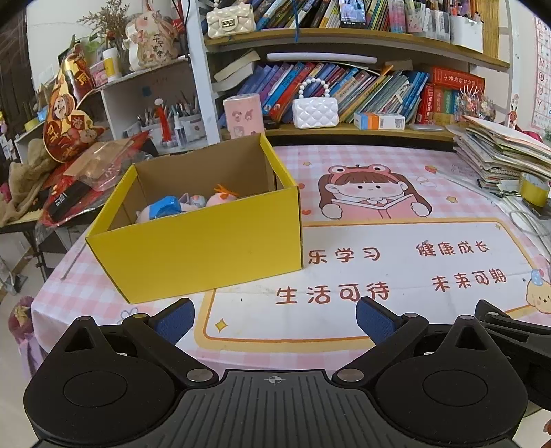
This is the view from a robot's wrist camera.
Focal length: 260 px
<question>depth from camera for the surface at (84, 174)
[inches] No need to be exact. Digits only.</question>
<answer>23</answer>
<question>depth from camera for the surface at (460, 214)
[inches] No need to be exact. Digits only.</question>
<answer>15</answer>
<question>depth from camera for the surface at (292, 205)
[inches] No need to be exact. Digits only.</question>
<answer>10</answer>
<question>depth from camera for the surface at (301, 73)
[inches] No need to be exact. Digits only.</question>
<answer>25</answer>
